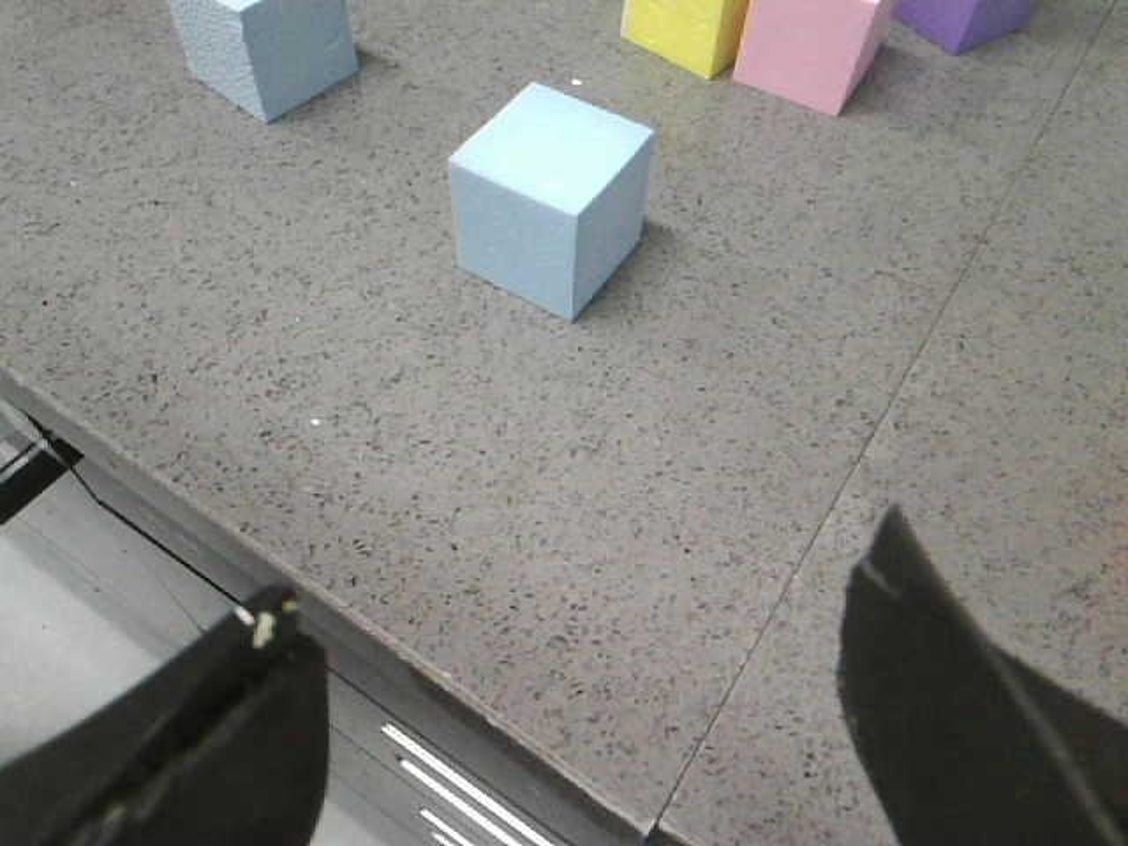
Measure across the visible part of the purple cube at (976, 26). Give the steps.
True size ≈ 6.9 cm
Opposite edges: (908, 26), (1023, 26)
Apparent size = 1023 − 908 = 115 px
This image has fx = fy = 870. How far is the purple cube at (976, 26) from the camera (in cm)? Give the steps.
Depth = focal length × true size / apparent size = 870 × 6.9 / 115 = 52.2 cm
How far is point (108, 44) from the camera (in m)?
0.463
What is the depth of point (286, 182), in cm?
40.6
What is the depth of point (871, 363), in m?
0.357
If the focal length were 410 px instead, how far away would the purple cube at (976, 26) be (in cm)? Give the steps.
Depth = focal length × true size / apparent size = 410 × 6.9 / 115 = 24.6 cm
